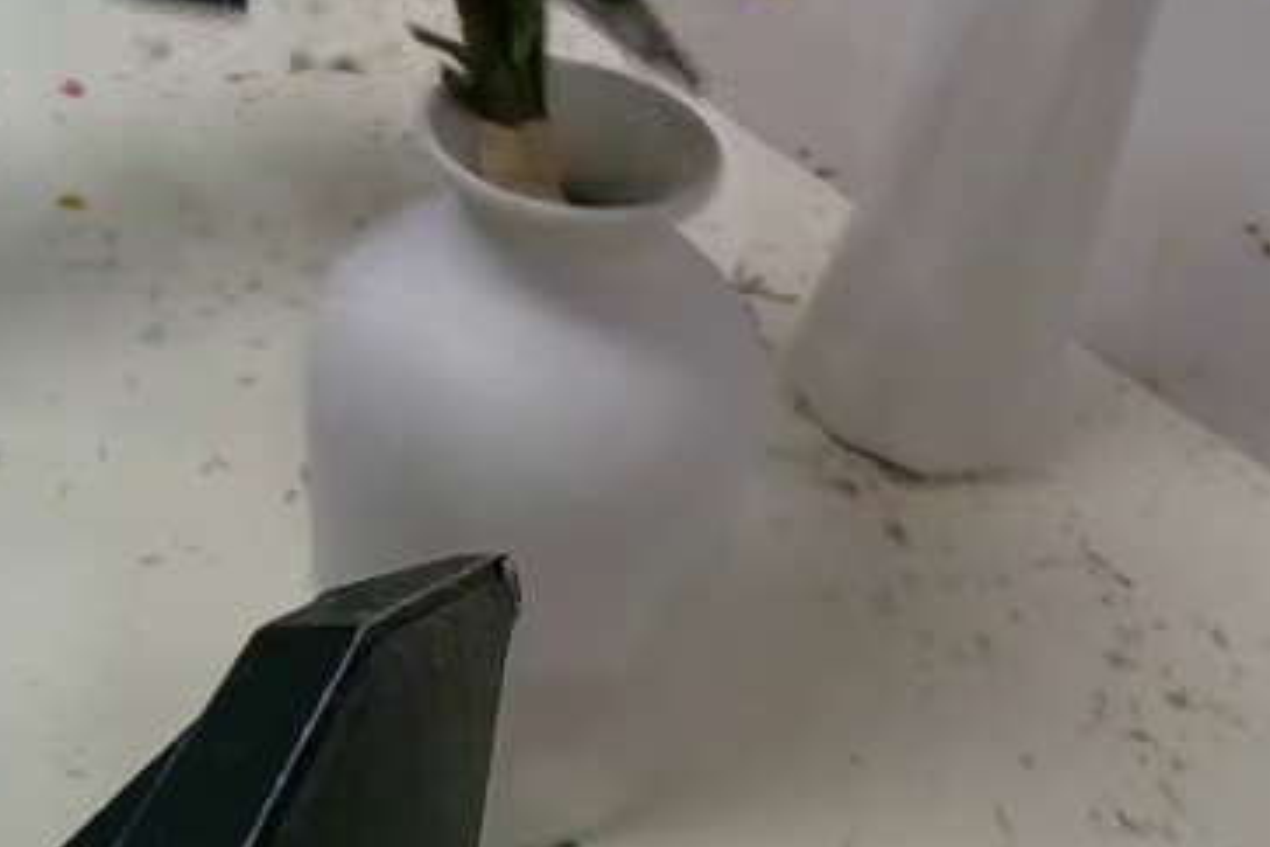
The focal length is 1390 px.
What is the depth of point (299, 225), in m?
0.406
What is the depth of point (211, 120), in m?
0.434
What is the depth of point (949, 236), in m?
0.343
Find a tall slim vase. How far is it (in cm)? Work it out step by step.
Position in the image: (939, 320)
Edges: (883, 168), (1096, 225)
Size in pixels = sqrt((1096 - 883)^2 + (225 - 168)^2) = 220 px
Actual size ≈ 5.8 cm
Distance = focal length * actual size / size in pixels = 1390 * 5.8 / 220 = 36.6 cm
